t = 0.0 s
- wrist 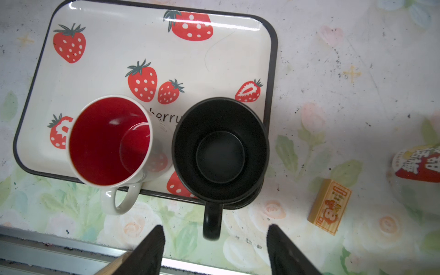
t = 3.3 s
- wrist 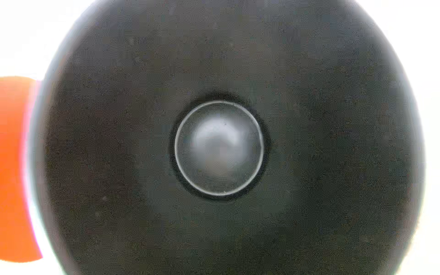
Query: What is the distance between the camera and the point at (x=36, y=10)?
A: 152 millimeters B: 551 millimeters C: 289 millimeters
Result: A
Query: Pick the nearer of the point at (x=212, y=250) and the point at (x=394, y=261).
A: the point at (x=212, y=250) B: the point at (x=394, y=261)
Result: B
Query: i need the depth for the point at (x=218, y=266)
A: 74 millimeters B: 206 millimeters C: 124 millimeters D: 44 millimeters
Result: A
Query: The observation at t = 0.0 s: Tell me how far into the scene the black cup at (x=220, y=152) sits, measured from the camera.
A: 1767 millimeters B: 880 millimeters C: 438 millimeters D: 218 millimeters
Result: D
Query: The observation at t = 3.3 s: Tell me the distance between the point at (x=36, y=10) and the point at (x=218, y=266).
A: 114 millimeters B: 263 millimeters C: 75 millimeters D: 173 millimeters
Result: B
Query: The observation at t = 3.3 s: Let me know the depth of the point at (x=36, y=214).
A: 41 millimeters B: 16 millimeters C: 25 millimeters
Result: A
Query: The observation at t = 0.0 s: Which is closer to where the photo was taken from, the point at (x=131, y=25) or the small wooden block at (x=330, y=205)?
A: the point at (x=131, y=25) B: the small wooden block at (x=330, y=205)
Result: B
